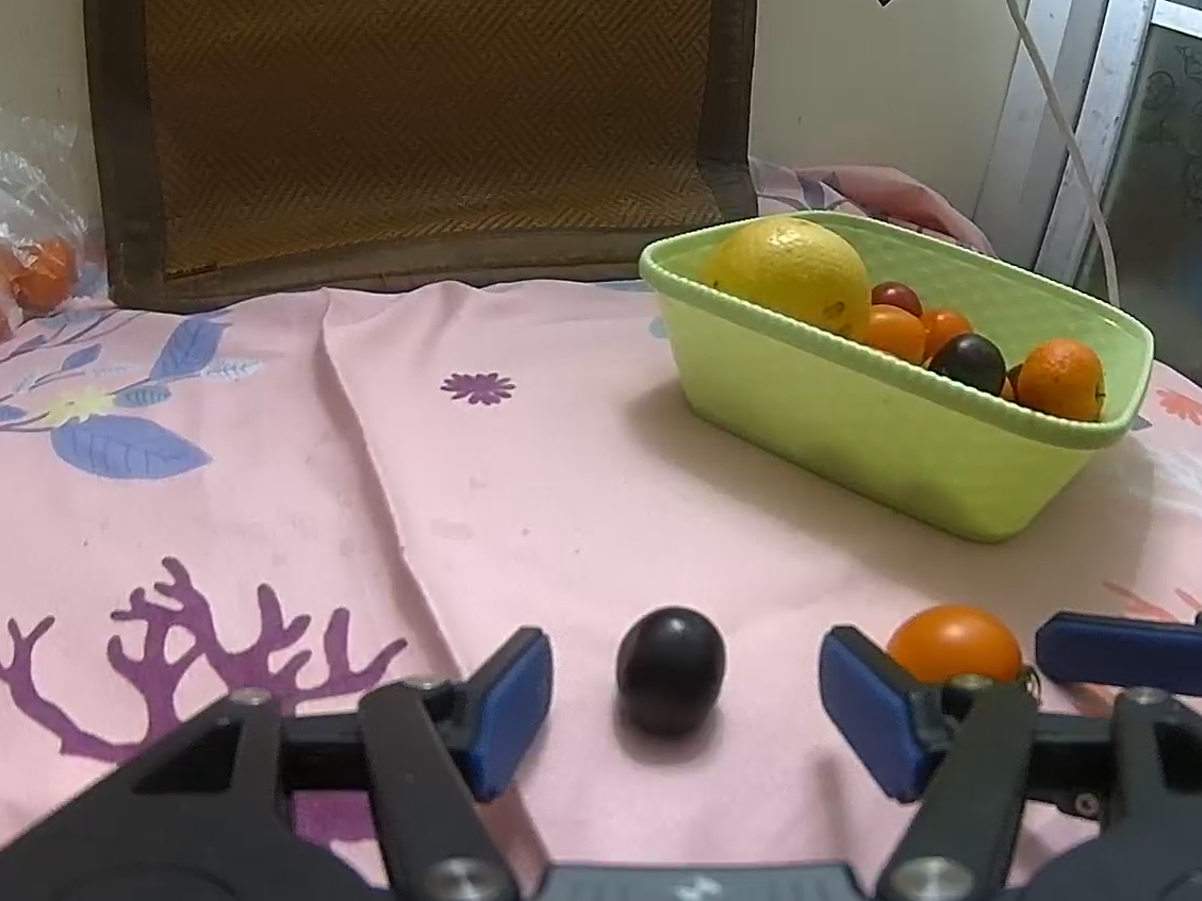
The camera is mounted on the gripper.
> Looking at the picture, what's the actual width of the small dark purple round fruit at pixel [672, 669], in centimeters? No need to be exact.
Probably around 2 centimeters.
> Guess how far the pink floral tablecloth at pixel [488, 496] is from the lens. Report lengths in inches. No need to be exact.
The pink floral tablecloth at pixel [488, 496] sits about 9 inches away.
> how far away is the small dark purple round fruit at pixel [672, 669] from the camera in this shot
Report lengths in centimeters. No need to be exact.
Close to 15 centimeters.
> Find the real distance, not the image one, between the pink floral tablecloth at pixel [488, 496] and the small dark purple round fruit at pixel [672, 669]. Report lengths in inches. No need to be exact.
About 4 inches.
